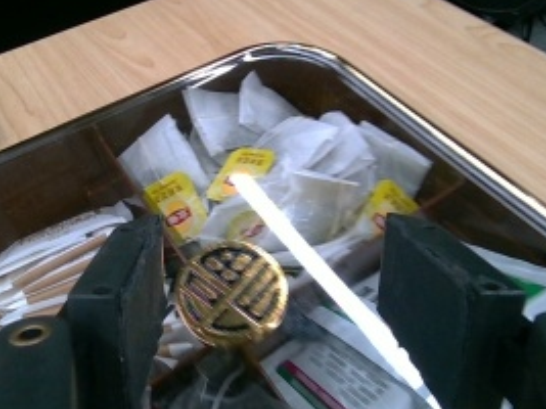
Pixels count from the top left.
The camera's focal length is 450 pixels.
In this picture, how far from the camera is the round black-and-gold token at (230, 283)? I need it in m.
~0.131 m
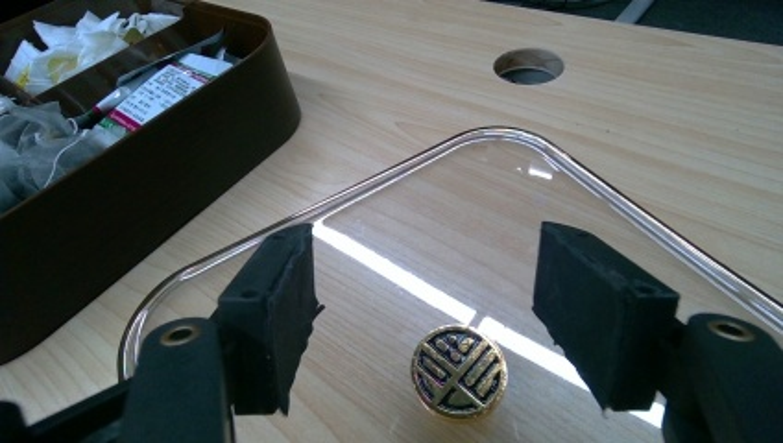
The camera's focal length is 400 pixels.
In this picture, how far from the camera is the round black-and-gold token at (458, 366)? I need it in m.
~0.138 m
